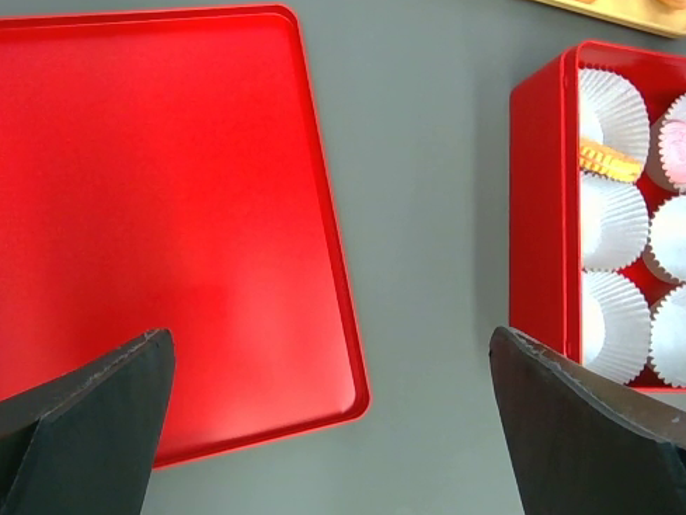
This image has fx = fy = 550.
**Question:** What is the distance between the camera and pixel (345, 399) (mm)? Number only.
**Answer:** 317

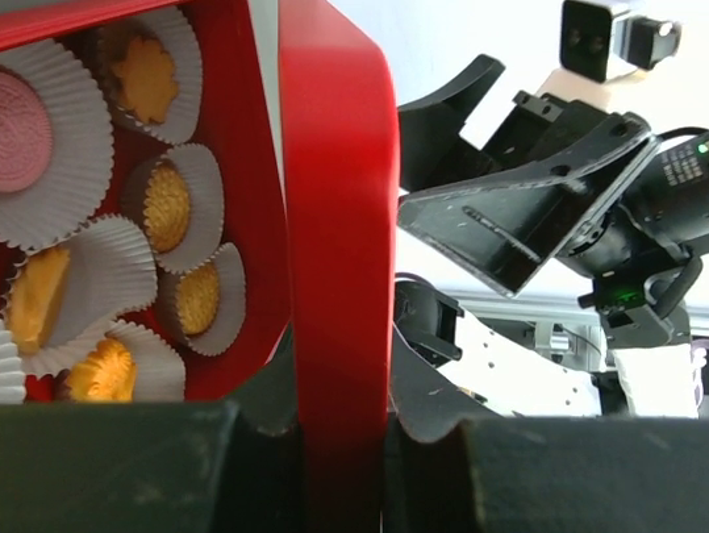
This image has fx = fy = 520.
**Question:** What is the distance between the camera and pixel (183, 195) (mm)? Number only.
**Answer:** 295

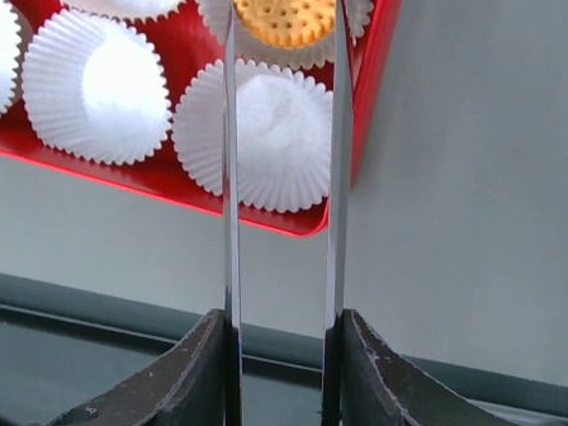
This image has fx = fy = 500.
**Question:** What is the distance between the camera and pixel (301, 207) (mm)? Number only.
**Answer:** 225

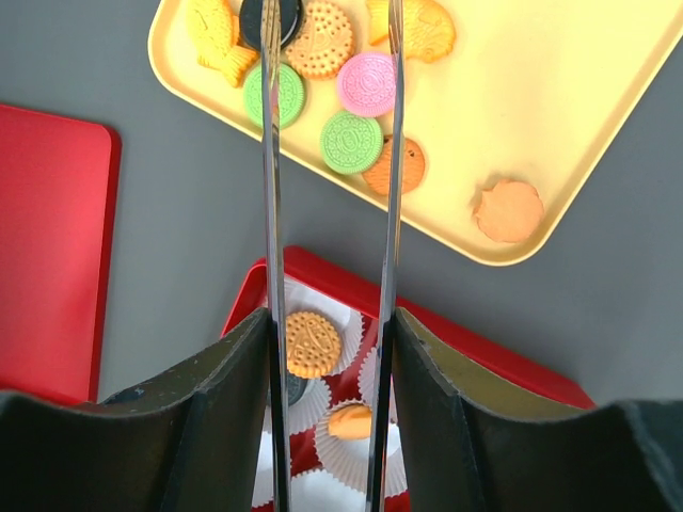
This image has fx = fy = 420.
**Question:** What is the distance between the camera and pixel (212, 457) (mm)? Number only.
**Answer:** 76

